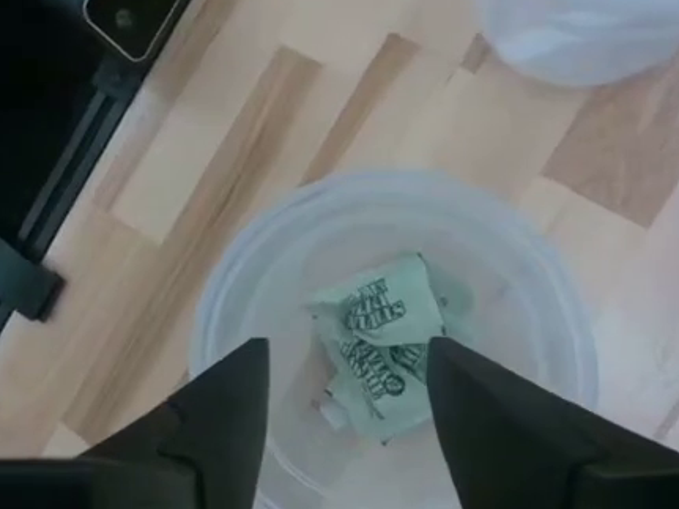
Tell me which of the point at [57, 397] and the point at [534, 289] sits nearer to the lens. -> The point at [534, 289]
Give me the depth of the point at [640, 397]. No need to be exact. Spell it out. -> Eight inches
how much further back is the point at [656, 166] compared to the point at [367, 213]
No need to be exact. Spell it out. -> Three inches
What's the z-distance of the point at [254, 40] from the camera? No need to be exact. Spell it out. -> Ten inches
